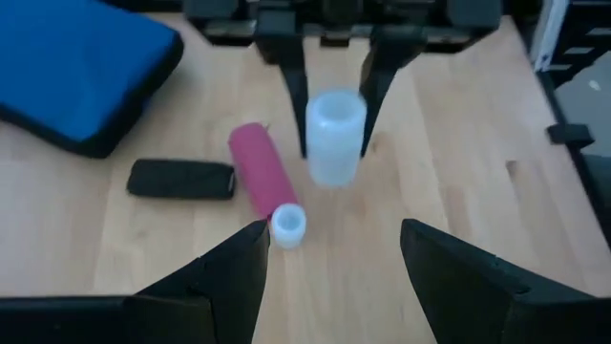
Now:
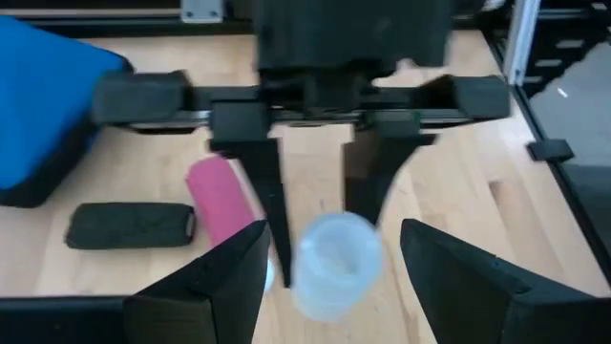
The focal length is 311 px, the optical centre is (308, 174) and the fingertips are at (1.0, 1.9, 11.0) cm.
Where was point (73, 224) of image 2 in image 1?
[132, 175]
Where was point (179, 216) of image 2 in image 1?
[223, 173]
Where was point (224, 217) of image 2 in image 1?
[260, 178]
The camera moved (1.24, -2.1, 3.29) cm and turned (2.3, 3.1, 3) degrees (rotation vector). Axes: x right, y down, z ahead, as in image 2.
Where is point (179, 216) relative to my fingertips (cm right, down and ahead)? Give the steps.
Match in image 1: (223, 173)
Lens distortion: small
Without the rotation = (223, 173) rotated by (-2.3, -3.1, -3) degrees = (205, 191)
Parallax in x = 205 − 179 = 26 px
Pixels from centre = 205 − 308 = -103 px
Depth = (focal length × move right − pixels from centre × move ahead) / parallax = (311 × 1.24 − (-103) × 3.29) / 26 = (385.64 − (-338.87)) / 26 = 724.51 / 26 = 27.9 cm
Right of the camera = (x − centre x) × depth / focal length = (179 − 308) × 27.9 / 311 = -11.6 cm
Down from the camera = (y − centre y) × depth / focal length = (216 − 174) × 27.9 / 311 = 3.8 cm
From the fingertips = (right, down, depth) − fingertips = (-11.6, 3.8, 27.9) − (1.0, 1.9, 11.0) = (-12.6, 1.9, 16.9) cm
Between the fingers? no
